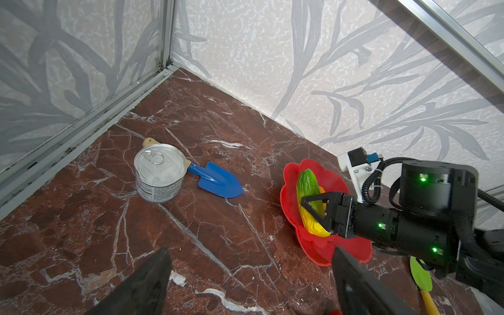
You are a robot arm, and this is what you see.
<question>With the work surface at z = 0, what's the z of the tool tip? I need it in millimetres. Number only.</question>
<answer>231</answer>
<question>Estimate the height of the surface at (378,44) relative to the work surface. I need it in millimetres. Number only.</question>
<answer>299</answer>
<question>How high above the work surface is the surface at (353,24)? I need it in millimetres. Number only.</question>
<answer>299</answer>
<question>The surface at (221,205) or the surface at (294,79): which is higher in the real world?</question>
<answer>surface at (294,79)</answer>
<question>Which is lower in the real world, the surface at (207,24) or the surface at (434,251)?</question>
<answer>surface at (207,24)</answer>
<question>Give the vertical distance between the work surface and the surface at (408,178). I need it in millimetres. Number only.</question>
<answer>234</answer>
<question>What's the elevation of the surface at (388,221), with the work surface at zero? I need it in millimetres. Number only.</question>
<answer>178</answer>
